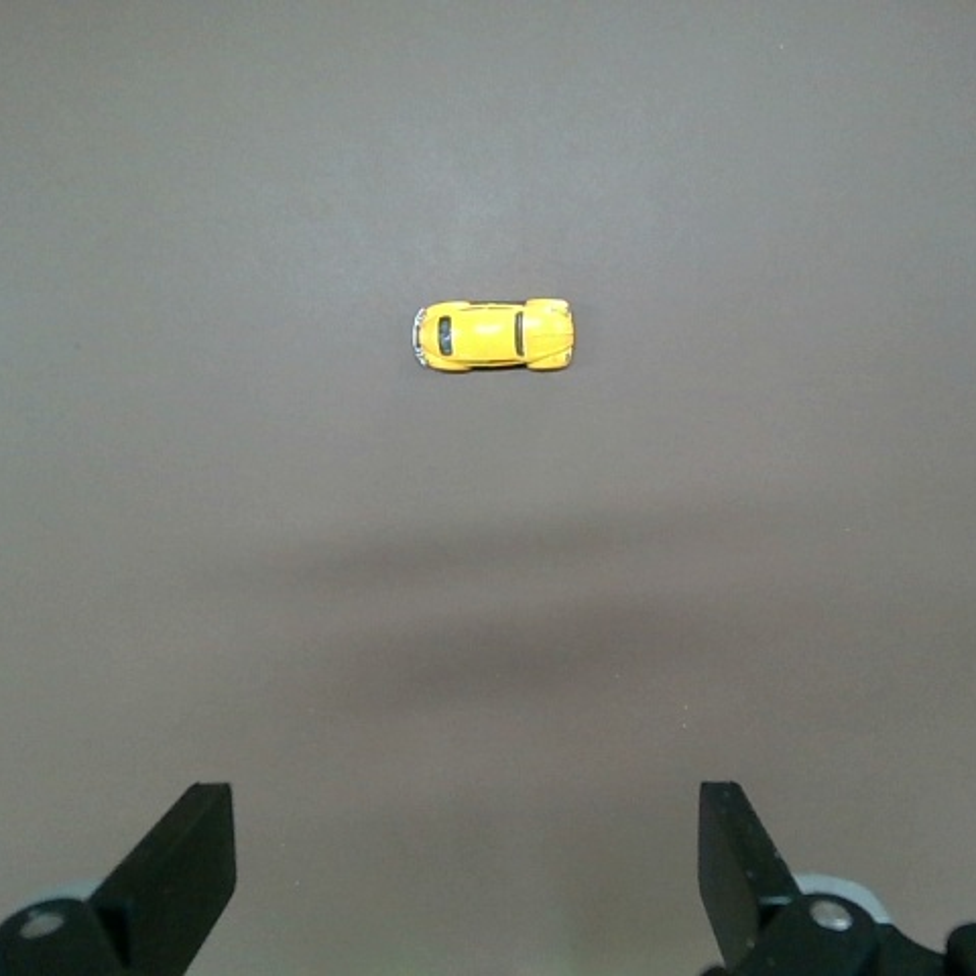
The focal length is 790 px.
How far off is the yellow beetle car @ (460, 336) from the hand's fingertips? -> Around 40.1 cm.
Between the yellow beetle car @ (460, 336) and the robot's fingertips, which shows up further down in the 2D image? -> The robot's fingertips.
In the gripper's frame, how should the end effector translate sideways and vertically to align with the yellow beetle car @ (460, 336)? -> Left by 2.9 cm / up by 13.7 cm.
